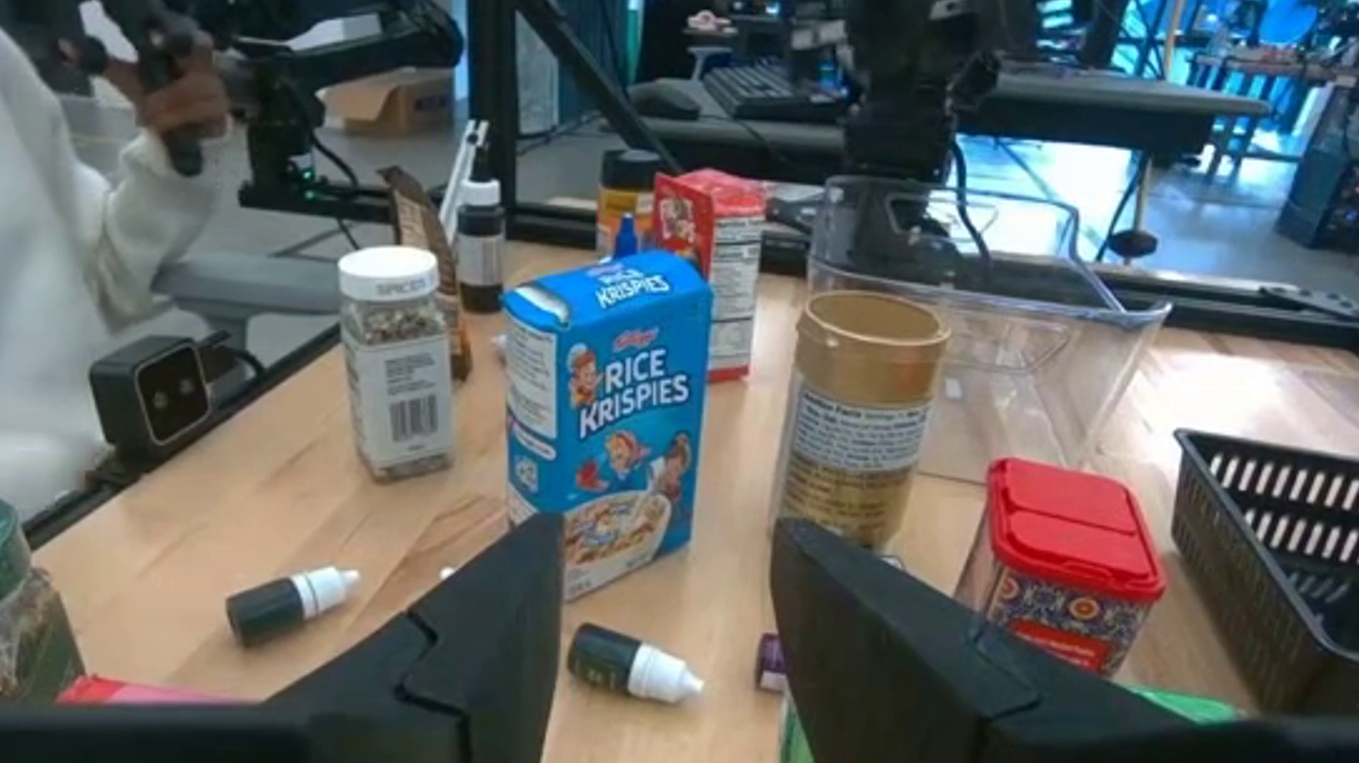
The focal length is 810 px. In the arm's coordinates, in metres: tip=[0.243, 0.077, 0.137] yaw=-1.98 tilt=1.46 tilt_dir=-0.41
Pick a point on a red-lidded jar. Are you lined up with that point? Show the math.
Red-lidded jar: at (1062, 579)
Going straight down, the gripper lands: below the image
Error right in the image ≈ 0.129 m
Error up in the image ≈ 0.103 m
Image right, in the arm's axes = (cos(yaw), sin(yaw)) = (cos(-1.98), sin(-1.98)) = (-0.398, -0.917)
Image up, in the arm's axes = (-sin(yaw), cos(yaw)) = (0.917, -0.398)
Move = error right × image right + error up × image up = 0.129 × (-0.398, -0.917) + 0.103 × (0.917, -0.398) = (0.043, -0.159) m
Goal = tip + move = (0.243, 0.077) + (0.043, -0.159) = (0.286, -0.082) m
Distance to move = √(0.043² + (-0.159)²) = 0.165 m
Lined up (within 0.02 m)? 0.165 ≥ 0.02, so no
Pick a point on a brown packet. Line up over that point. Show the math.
Brown packet: at (419, 226)
Going straight down, the gripper lands: below the image
Error right in the image ≈ -0.119 m
Error up in the image ≈ 0.376 m
Image right, in the arm's axes = (cos(yaw), sin(yaw)) = (cos(-1.98), sin(-1.98)) = (-0.398, -0.917)
Image up, in the arm's axes = (-sin(yaw), cos(yaw)) = (0.917, -0.398)
Move = error right × image right + error up × image up = -0.119 × (-0.398, -0.917) + 0.376 × (0.917, -0.398) = (0.392, -0.041) m
Goal = tip + move = (0.243, 0.077) + (0.392, -0.041) = (0.635, 0.036) m
Distance to move = √(0.392² + (-0.041)²) = 0.394 m
Lined up already (within 0.02 m)? 0.394 ≥ 0.02, so no
